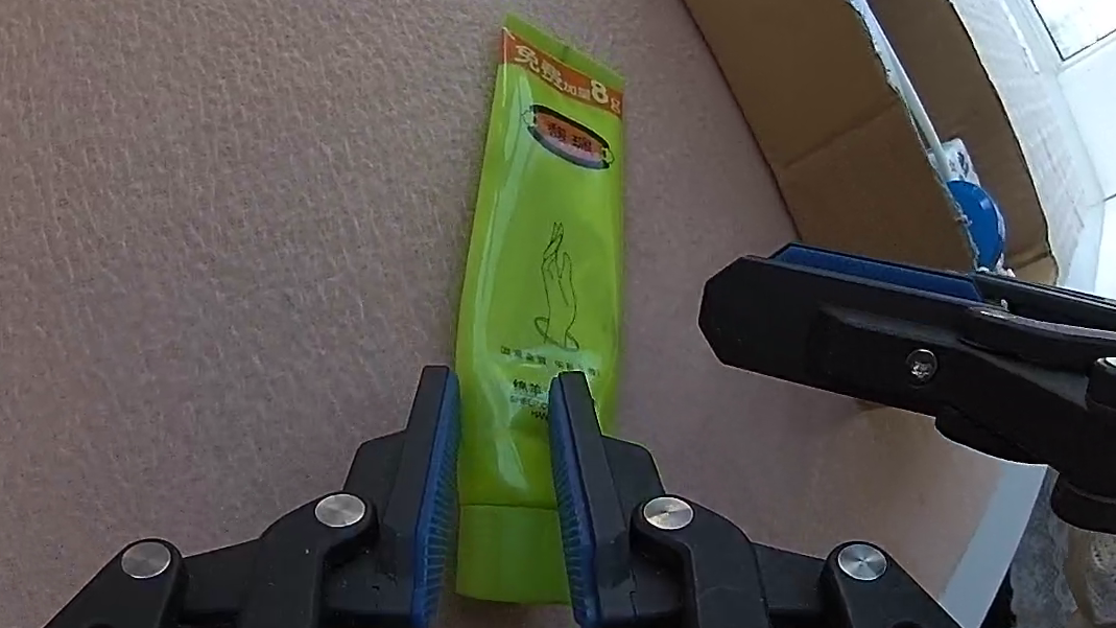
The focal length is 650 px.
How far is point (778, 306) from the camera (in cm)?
9.8
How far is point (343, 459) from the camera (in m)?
0.126
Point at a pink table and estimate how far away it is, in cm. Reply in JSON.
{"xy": [84, 133], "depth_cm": 12.1}
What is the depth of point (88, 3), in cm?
12.9
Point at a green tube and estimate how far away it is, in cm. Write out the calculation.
Location: (548, 237)
Endpoints: (458, 305), (621, 319)
Size in the image = √((621 - 458)² + (319 - 305)²) = 164 px
Real size ≈ 3.9 cm
Distance = focal length · real size / size in the image = 650 · 3.9 / 164 = 15.5 cm
